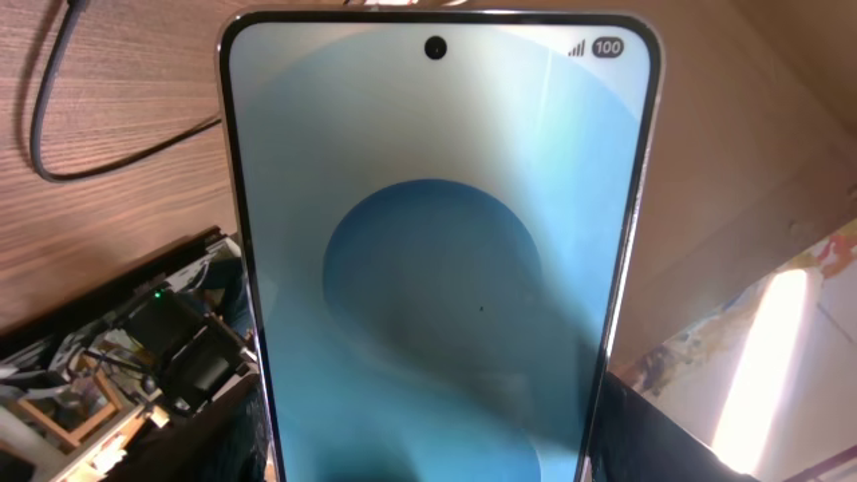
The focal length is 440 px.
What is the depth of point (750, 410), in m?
2.32
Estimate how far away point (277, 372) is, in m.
0.09
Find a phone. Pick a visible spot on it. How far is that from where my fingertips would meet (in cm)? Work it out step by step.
Where the fingertips would meet: at (425, 396), depth ~ 9.5 cm
Phone: at (438, 129), depth ~ 7.3 cm
Ahead = object depth - fingertip depth = 7.3 - 9.5 = -2.2 cm
Right of the fingertips ~ 0.2 cm
Down from the fingertips ~ -5.3 cm
Total distance = sqrt(ahead**2 + right**2 + down**2) = sqrt((-2.2)**2 + 0.2**2 + (-5.3)**2) = 5.7 cm
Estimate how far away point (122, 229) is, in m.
0.38
